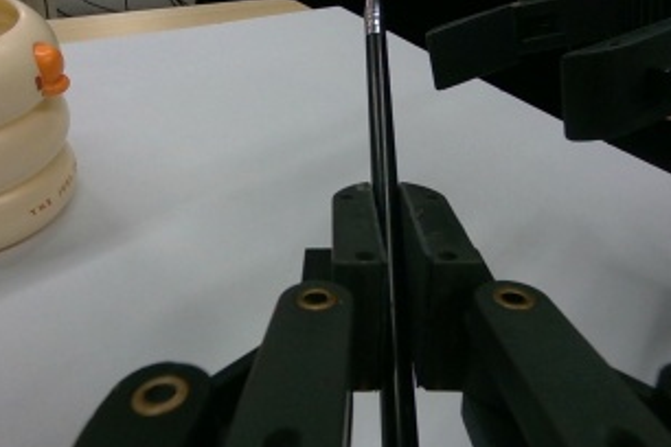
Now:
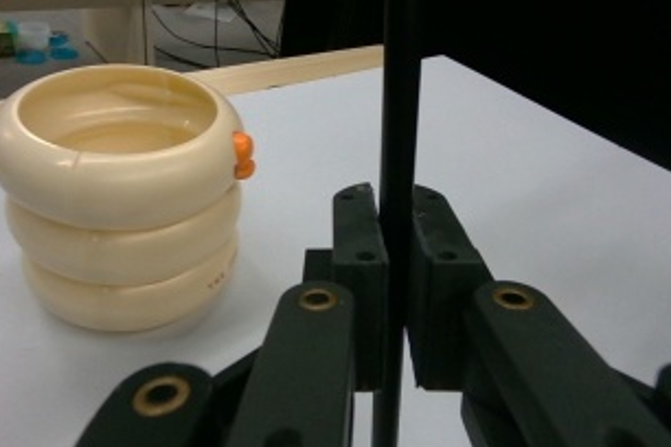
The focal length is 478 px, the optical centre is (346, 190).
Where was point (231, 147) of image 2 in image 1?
[30, 59]
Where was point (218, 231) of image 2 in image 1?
[34, 152]
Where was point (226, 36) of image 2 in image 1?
[142, 1]
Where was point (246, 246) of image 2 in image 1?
[95, 180]
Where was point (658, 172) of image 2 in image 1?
[535, 110]
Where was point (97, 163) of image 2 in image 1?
out of view
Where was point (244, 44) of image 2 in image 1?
hidden
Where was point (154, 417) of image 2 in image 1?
on the gripper
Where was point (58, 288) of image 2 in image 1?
out of view
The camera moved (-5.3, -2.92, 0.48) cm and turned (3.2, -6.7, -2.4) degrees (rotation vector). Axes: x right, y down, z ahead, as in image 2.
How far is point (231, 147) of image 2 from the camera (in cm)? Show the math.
In image 1: (30, 59)
Lens distortion: small
With the camera's turn undone = (30, 59) rotated by (-3.2, 6.7, 2.4) degrees = (113, 84)
Disparity in x = 113 − 231 = -118 px
Pixels from centre = 113 − 346 = -233 px
Depth = (focal length × move right − pixels from centre × move ahead) ÷ disparity = (478 × (-5.3) − (-233) × 0.48) ÷ (-118) = (-2533.4 − (-111.84)) ÷ (-118) = -2421.56 ÷ (-118) = 20.5 cm
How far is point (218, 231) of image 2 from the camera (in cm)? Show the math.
In image 1: (34, 152)
Lens distortion: small
With the camera's turn undone = (34, 152) rotated by (-3.2, 6.7, 2.4) degrees = (110, 169)
Disparity in x = 110 − 218 = -108 px
Pixels from centre = 110 − 346 = -236 px
Depth = (focal length × move right − pixels from centre × move ahead) ÷ disparity = (478 × (-5.3) − (-236) × 0.48) ÷ (-108) = (-2533.4 − (-113.28)) ÷ (-108) = -2420.12 ÷ (-108) = 22.4 cm
